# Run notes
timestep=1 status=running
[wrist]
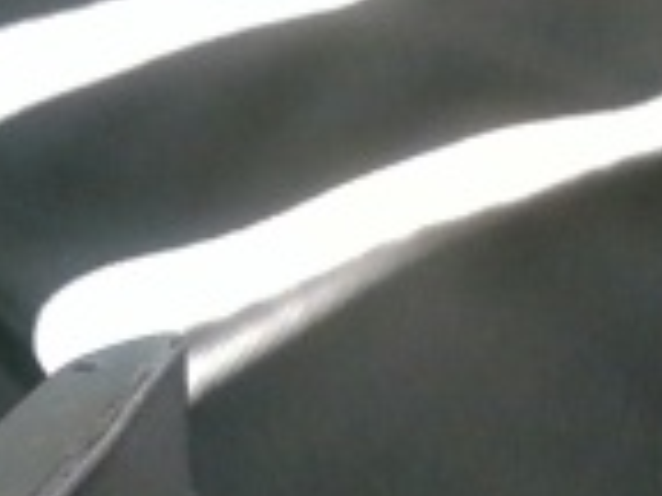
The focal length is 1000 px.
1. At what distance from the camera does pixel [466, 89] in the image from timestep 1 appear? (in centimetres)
I'd say 17 centimetres.
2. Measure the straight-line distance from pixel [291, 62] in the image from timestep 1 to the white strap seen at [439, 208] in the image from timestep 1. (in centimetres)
Straight line: 4 centimetres.
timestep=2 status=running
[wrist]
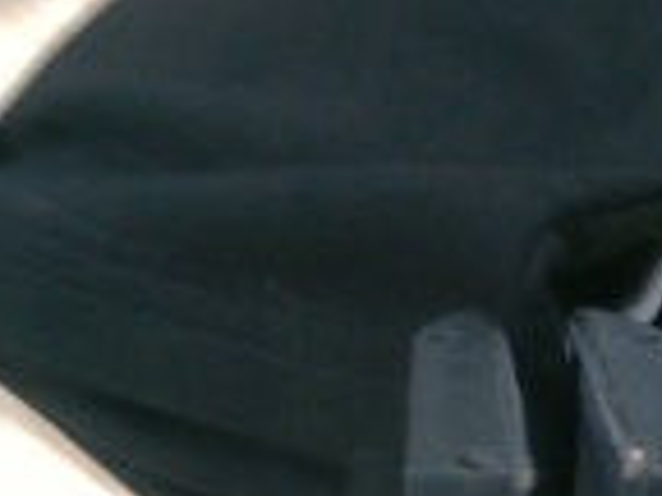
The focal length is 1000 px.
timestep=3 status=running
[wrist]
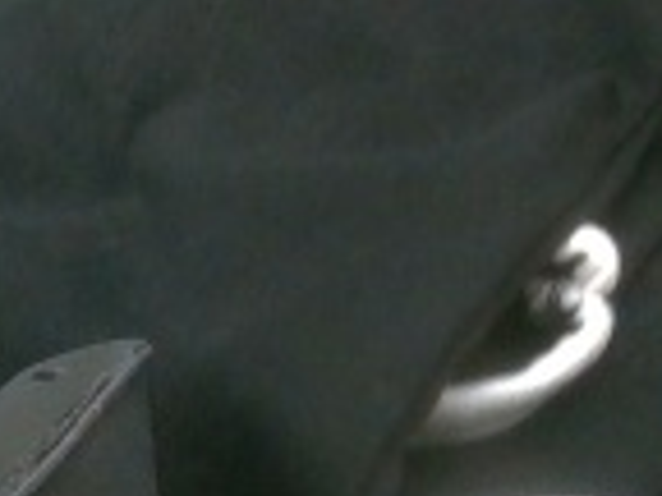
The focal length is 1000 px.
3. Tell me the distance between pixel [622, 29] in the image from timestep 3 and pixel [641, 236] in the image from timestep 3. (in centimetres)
Roughly 3 centimetres.
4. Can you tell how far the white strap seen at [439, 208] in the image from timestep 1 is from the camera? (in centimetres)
The depth is 16 centimetres.
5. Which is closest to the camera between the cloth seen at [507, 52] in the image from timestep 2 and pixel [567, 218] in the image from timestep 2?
Pixel [567, 218] in the image from timestep 2 sits closer.
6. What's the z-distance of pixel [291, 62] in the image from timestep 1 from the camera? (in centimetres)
The depth is 18 centimetres.
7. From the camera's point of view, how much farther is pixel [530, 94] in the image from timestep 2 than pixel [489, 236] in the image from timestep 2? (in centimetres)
3 centimetres more distance.
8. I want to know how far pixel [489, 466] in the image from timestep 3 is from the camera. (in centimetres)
Estimated at 12 centimetres.
